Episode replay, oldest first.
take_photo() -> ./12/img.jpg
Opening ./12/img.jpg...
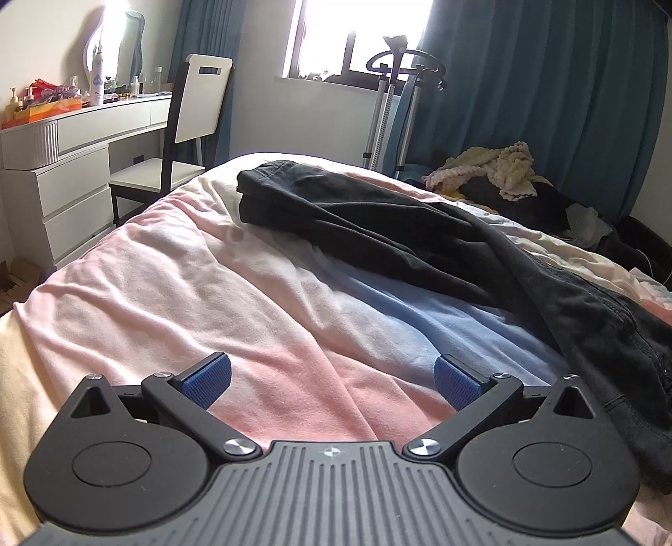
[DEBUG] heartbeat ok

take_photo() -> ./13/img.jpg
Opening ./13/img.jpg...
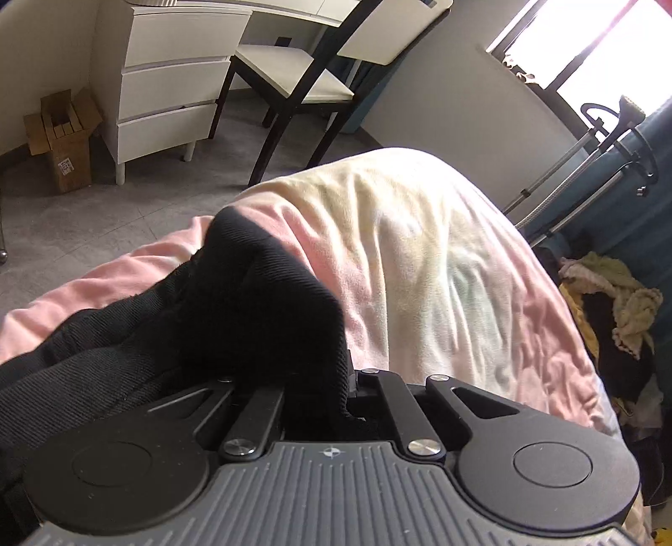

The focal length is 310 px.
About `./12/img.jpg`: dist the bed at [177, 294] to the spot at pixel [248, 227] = 157 mm.
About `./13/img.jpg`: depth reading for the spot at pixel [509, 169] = 1193 mm.
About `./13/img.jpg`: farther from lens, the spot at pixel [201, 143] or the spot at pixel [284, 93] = The spot at pixel [201, 143].
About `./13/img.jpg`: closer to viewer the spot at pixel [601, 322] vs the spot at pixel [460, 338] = The spot at pixel [460, 338].
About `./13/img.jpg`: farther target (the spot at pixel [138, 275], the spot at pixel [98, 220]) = The spot at pixel [98, 220].
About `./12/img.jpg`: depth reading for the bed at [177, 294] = 253 mm.
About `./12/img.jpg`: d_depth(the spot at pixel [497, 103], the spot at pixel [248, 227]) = 892 mm.
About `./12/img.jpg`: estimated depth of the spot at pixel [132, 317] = 215 mm.
